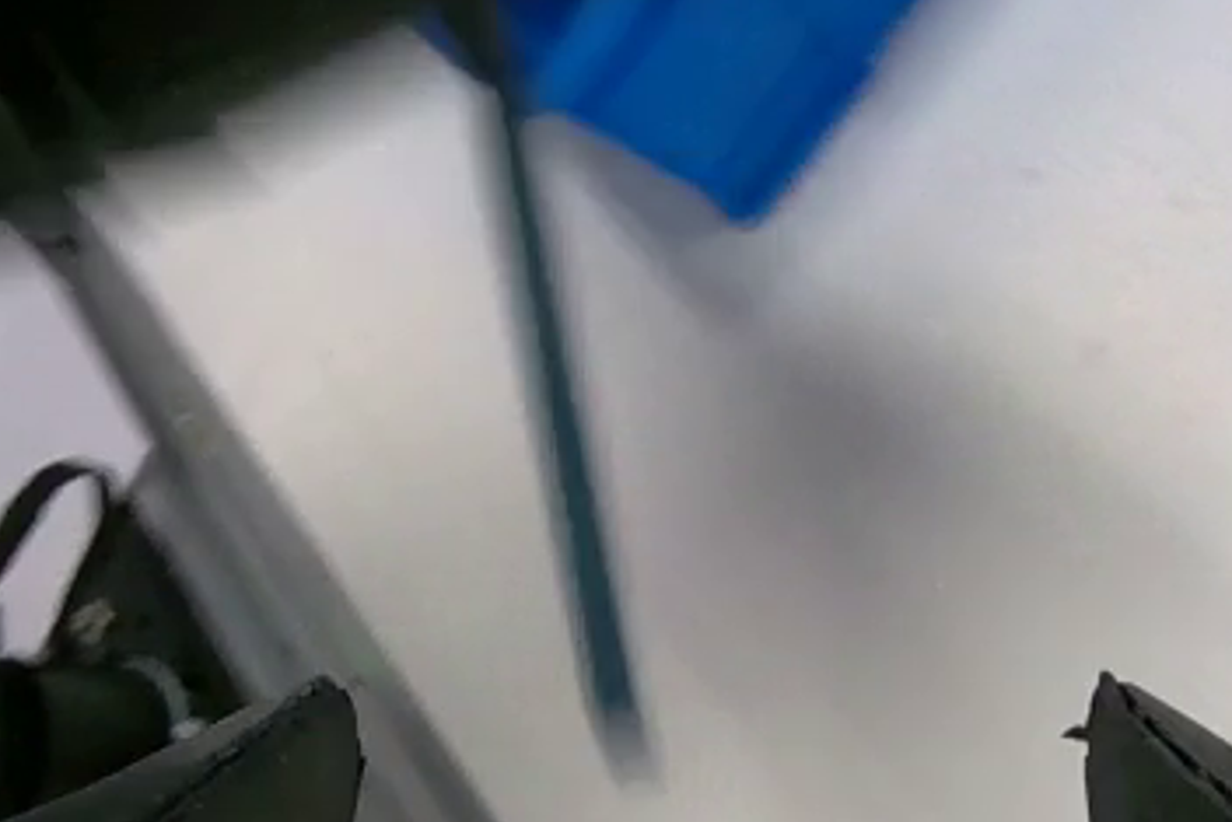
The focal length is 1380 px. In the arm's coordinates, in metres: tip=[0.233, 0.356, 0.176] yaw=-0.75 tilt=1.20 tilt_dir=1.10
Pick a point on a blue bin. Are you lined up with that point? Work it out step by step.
Blue bin: pixel (712, 33)
Spot straight below the gripper: (1201, 789)
Offset right in the image ≈ -0.080 m
Offset up in the image ≈ 0.168 m
Image right, in the arm's axes = (cos(yaw), sin(yaw)) = (cos(-0.75), sin(-0.75)) = (0.732, -0.682)
Image up, in the arm's axes = (-sin(yaw), cos(yaw)) = (0.682, 0.732)
Move = offset right × image right + offset up × image up = -0.080 × (0.732, -0.682) + 0.168 × (0.682, 0.732) = (0.056, 0.178) m
Target = tip + move = (0.233, 0.356) + (0.056, 0.178) = (0.289, 0.534) m
Distance to move = √(0.056² + 0.178²) = 0.187 m
Lined up (within 0.02 m)? 0.187 ≥ 0.02, so no
